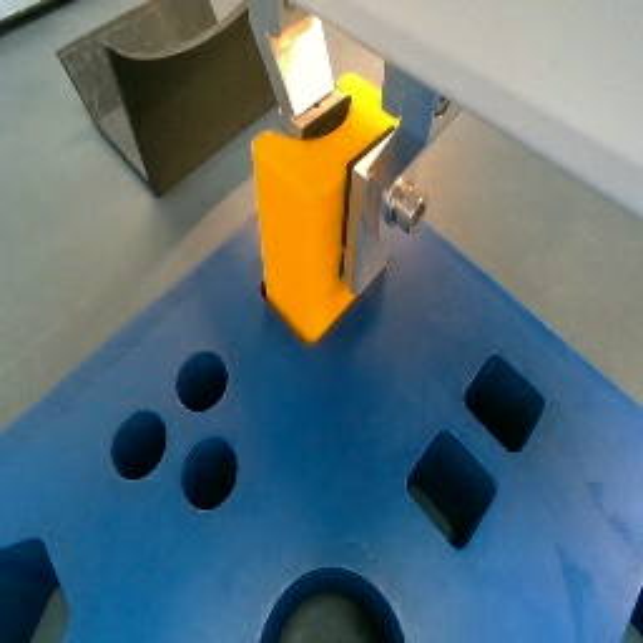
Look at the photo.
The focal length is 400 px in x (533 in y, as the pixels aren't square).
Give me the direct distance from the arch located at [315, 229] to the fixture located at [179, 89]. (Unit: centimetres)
Looks like 15.6 centimetres.
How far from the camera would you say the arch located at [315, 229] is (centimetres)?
The depth is 12.2 centimetres.
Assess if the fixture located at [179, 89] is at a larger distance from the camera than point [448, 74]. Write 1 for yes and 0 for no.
1
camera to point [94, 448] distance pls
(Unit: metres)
About 0.132 metres.
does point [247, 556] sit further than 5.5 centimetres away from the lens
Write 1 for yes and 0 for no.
1
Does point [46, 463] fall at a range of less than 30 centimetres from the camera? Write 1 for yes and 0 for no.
1
